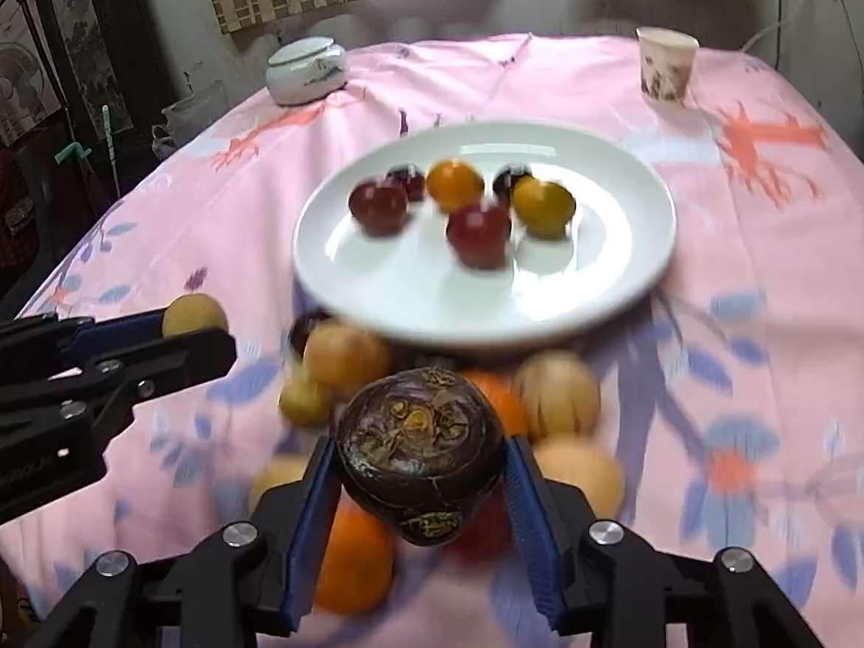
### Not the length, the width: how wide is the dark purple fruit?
Close to 0.043 metres.

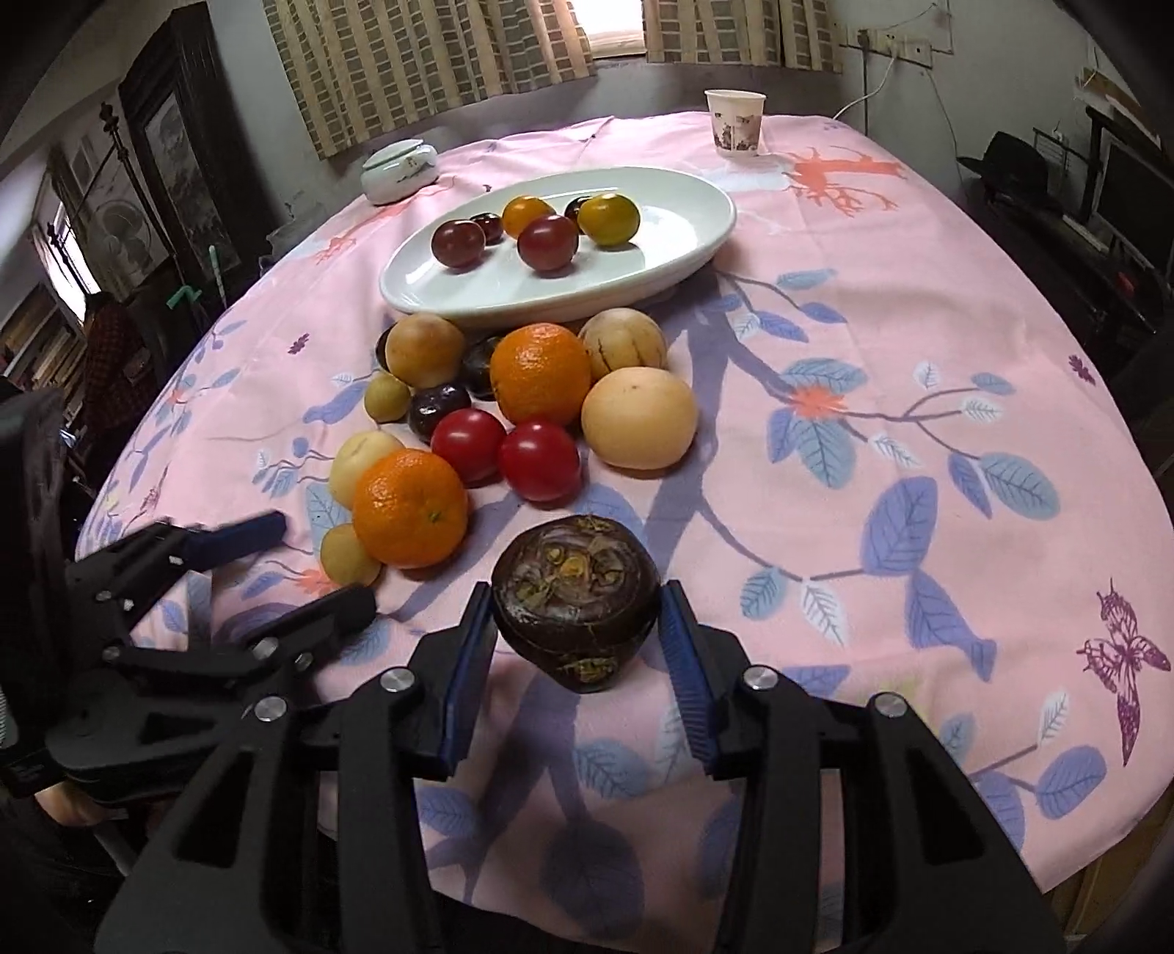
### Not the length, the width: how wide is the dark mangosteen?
Close to 0.044 metres.

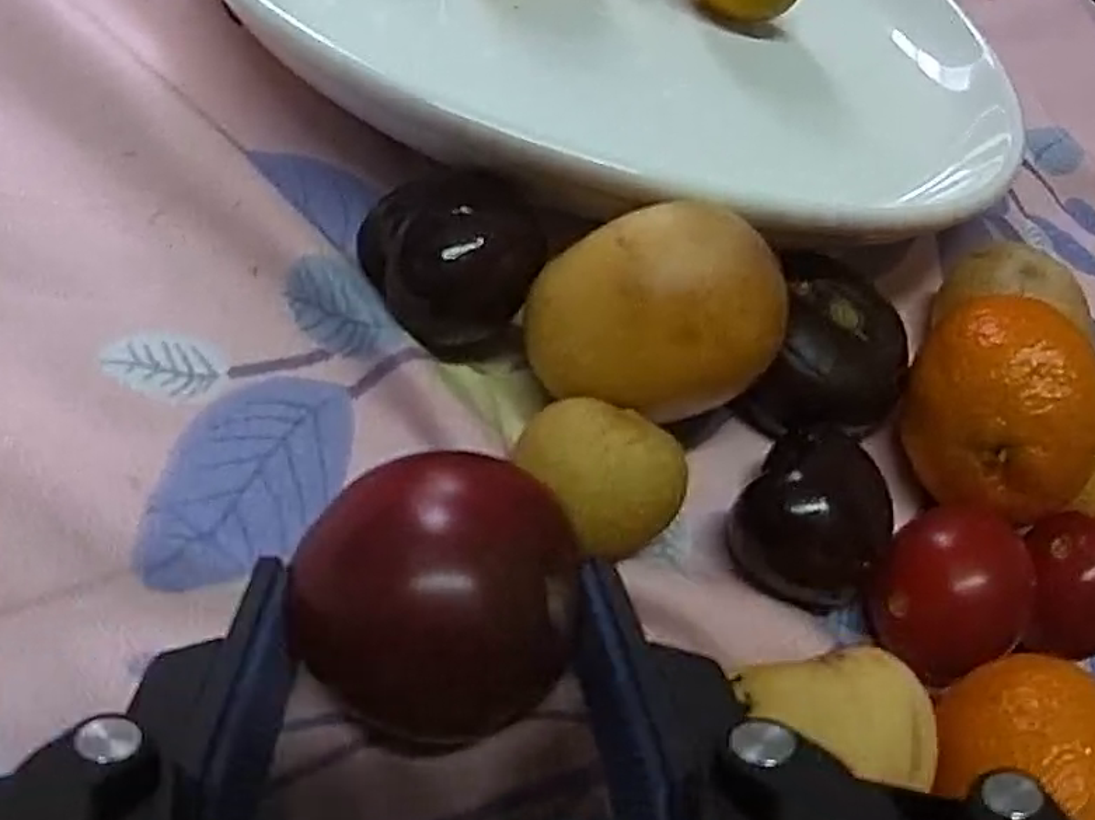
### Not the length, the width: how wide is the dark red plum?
Close to 0.038 metres.

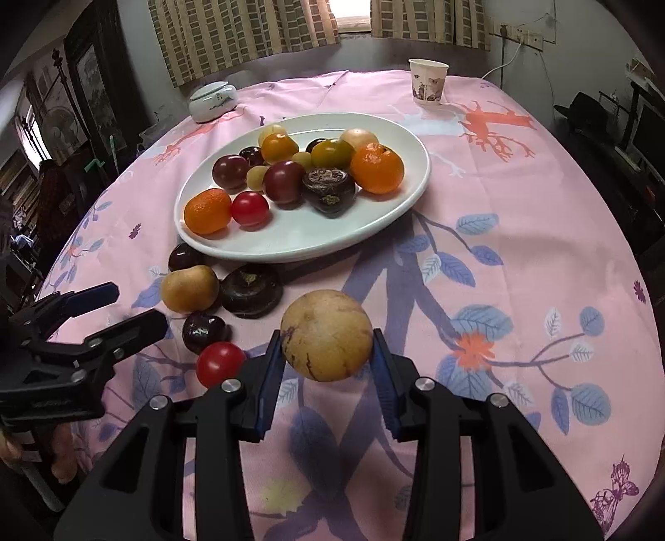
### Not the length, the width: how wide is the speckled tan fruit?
Close to 0.038 metres.

